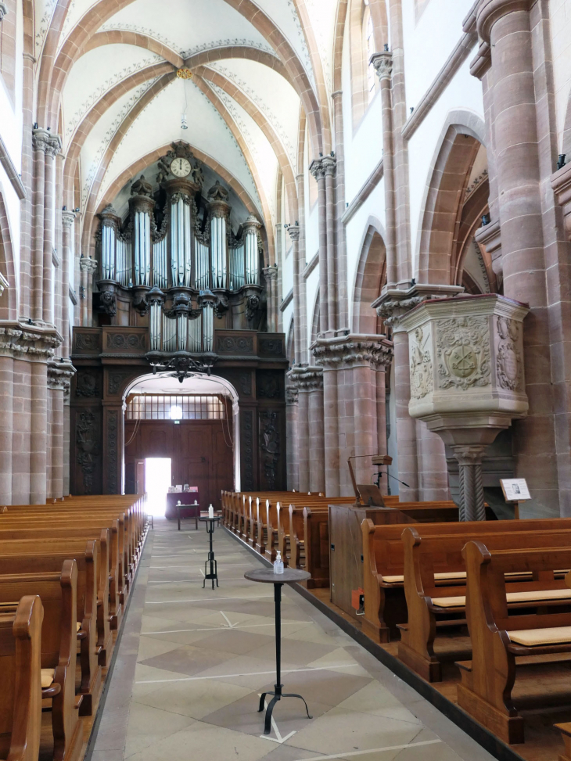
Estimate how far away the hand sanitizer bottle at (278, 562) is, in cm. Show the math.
Edges: (278, 550), (278, 574)
Physical size ≈ 15.7 cm
Apparent size = 574 − 550 = 24 px
Focal length ≈ 670 px
Depth = focal length × physical size ÷ apparent size = 670 × 15.7 ÷ 24 = 438.3 cm
